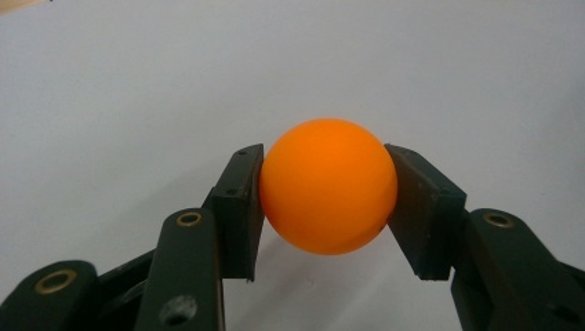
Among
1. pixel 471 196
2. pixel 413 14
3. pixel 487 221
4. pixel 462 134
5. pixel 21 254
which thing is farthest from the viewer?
pixel 413 14

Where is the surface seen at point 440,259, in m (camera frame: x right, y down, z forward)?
(0.039, 0.025, 0.079)

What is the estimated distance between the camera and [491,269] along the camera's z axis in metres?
0.059

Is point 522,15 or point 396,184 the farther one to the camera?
point 522,15

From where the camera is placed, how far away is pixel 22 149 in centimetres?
14.8

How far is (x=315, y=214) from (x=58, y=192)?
0.420ft

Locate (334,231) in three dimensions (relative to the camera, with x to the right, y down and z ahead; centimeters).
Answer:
(1.2, 1.8, 8.5)

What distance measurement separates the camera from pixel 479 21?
24.2cm

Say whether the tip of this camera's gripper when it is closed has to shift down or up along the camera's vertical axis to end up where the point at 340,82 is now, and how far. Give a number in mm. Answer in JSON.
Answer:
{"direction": "up", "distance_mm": 56}

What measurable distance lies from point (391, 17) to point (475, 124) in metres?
0.110

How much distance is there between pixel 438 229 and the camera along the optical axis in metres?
0.076

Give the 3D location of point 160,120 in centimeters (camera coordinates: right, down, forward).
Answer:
(-7.3, -2.5, 16.4)

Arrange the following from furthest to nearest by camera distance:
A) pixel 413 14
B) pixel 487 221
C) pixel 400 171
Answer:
1. pixel 413 14
2. pixel 400 171
3. pixel 487 221

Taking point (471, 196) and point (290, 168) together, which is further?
point (471, 196)

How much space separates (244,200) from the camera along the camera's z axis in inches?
2.98

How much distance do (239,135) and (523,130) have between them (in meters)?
0.177

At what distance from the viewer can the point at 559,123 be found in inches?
7.60

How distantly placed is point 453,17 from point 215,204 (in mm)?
259

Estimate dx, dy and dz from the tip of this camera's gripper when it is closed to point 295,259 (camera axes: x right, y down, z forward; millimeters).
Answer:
(-8, 40, 22)

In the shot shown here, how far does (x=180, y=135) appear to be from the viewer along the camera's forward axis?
0.160m

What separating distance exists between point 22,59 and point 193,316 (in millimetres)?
212

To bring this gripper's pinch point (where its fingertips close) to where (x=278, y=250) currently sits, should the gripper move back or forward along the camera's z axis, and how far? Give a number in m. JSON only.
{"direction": "forward", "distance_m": 0.023}

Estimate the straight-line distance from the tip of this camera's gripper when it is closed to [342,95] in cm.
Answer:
9.0

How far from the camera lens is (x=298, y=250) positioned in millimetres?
136

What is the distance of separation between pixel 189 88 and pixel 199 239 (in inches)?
5.28

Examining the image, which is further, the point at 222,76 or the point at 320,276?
the point at 222,76

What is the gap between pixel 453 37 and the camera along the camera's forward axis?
22.8 cm
